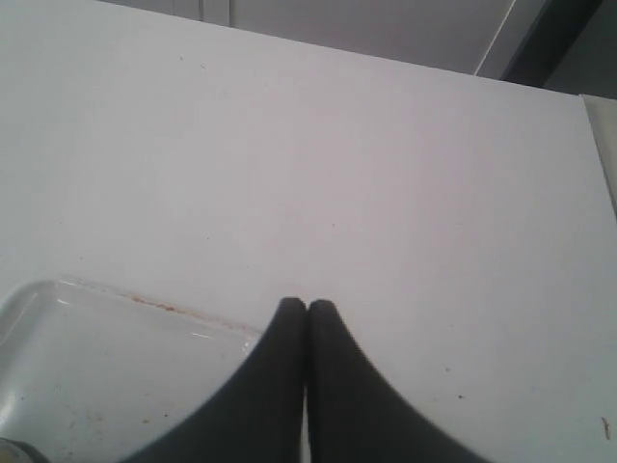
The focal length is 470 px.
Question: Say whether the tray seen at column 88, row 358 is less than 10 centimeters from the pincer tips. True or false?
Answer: False

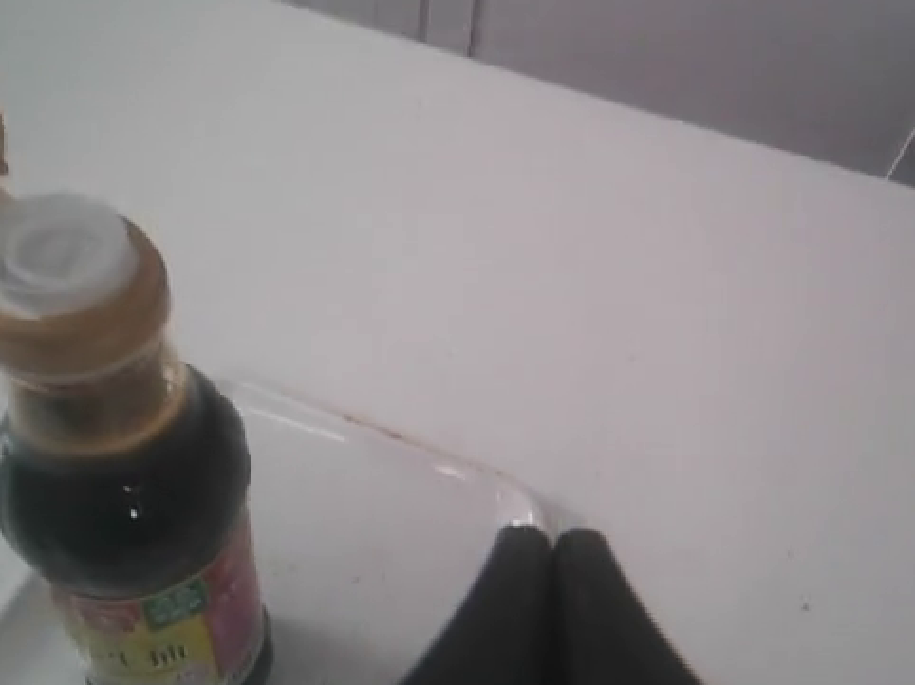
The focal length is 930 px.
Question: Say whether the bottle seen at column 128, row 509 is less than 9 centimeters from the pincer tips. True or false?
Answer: False

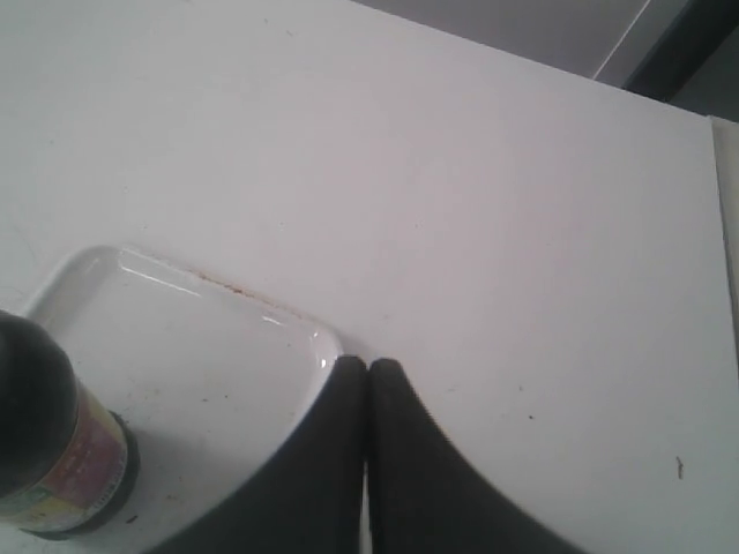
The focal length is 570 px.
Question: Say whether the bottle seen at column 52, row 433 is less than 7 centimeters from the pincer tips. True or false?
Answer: False

